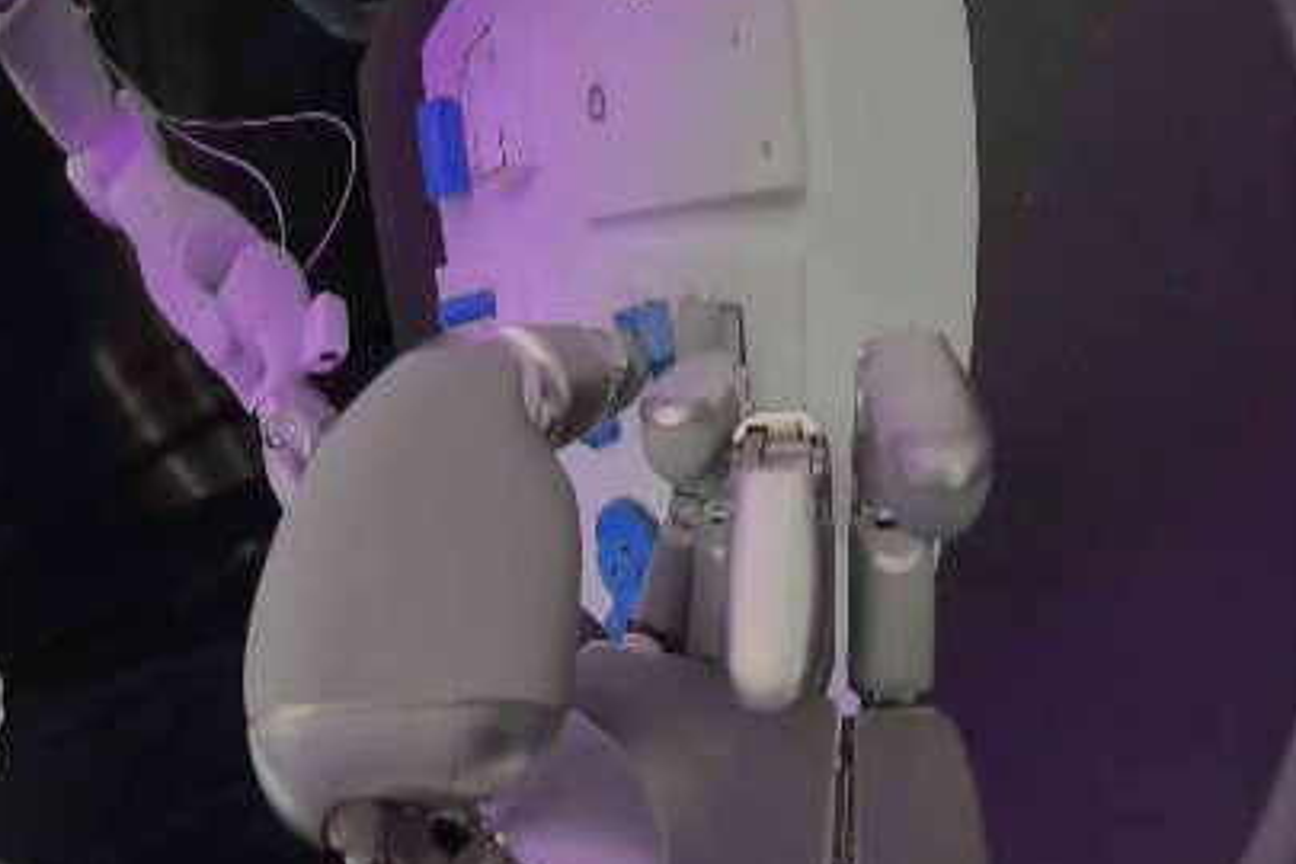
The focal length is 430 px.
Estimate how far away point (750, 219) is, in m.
0.138
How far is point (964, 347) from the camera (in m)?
0.096
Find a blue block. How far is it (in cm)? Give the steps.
Position in the image: (443, 148)
Edge pixels: (437, 99), (448, 198)
Apparent span = √((448 - 437)² + (198 - 99)²) = 100 px
Physical span ≈ 6.0 cm
Depth = focal length × physical span / apparent span = 430 × 6.0 / 100 = 25.8 cm
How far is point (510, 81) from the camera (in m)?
0.210
